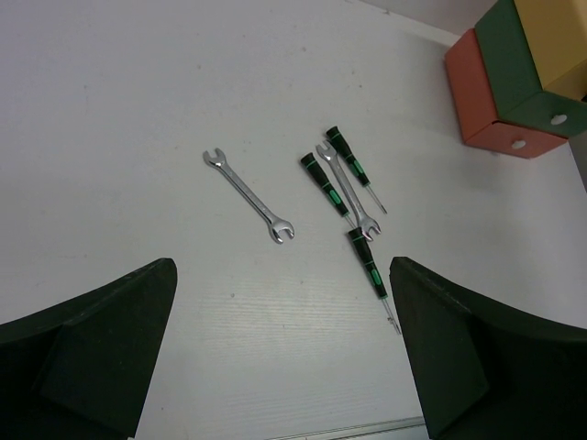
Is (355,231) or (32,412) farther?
(355,231)

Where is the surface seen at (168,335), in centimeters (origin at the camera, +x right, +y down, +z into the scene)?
(-12.5, 10.9, 34.9)

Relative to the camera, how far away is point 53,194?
1.147ft

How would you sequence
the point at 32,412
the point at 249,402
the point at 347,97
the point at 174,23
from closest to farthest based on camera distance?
1. the point at 32,412
2. the point at 249,402
3. the point at 174,23
4. the point at 347,97

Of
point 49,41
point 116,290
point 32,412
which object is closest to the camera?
point 32,412

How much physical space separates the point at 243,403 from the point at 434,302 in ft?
1.016

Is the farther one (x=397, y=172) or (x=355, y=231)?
(x=397, y=172)

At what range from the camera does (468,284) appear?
51.7cm

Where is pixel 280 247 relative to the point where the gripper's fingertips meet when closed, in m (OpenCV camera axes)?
(-0.013, 0.011, 0.274)

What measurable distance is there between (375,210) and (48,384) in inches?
17.92

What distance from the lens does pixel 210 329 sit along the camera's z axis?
36.5cm

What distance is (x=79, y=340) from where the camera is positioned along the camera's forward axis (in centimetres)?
8.4

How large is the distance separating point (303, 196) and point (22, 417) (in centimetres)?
40.1

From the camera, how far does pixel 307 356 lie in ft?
1.296

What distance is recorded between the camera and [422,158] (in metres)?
0.564

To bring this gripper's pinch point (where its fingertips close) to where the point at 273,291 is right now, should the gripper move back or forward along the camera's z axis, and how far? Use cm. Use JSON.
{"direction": "forward", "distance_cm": 25.5}

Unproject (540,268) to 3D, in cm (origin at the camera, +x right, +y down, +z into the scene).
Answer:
(40.7, 7.2, 58.9)

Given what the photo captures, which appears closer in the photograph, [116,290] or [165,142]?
[116,290]

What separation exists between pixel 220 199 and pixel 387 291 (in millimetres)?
240

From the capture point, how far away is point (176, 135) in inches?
16.52

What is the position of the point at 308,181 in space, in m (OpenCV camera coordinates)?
(0.017, -0.057, 0.469)

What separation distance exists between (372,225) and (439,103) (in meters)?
0.300

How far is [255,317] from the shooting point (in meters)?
0.387

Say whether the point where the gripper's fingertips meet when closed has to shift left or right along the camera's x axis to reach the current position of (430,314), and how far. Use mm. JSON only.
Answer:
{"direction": "right", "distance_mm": 46}

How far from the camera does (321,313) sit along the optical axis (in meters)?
0.417

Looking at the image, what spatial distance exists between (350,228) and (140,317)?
375 mm

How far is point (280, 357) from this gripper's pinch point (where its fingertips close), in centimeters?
26.6
